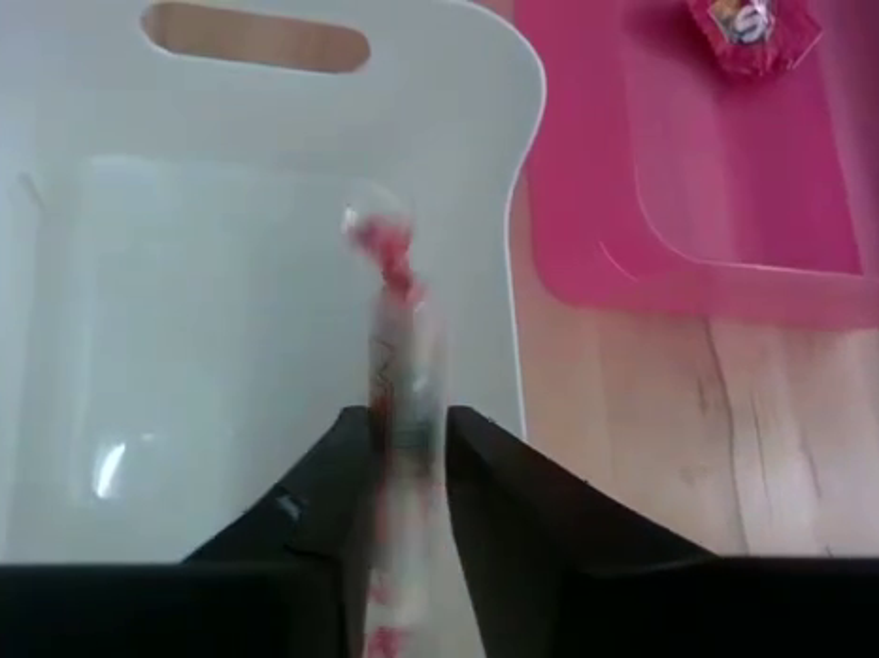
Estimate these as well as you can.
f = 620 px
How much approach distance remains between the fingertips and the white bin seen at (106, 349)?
74 mm
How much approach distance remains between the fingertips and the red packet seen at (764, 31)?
206 mm
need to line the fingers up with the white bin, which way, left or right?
left
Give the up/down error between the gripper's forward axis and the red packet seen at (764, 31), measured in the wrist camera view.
up by 89 mm
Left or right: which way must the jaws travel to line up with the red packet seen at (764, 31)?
right
